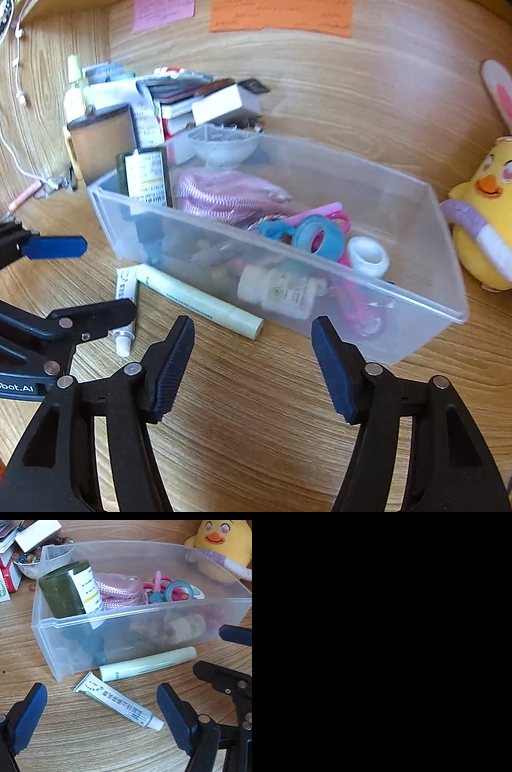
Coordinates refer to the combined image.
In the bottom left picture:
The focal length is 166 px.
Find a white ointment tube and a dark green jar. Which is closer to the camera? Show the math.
White ointment tube: pixel (120, 705), depth ≈ 12.7 cm
Dark green jar: pixel (70, 591), depth ≈ 10.3 cm
Compare the depths: 10.3 < 12.7
Closer to the camera: dark green jar
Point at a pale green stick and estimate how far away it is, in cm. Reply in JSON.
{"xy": [146, 665], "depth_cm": 15.1}
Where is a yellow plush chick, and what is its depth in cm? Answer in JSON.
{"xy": [223, 537], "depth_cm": 21.1}
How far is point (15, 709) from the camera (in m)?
0.08
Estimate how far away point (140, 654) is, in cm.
16.4
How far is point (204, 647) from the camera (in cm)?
18.1
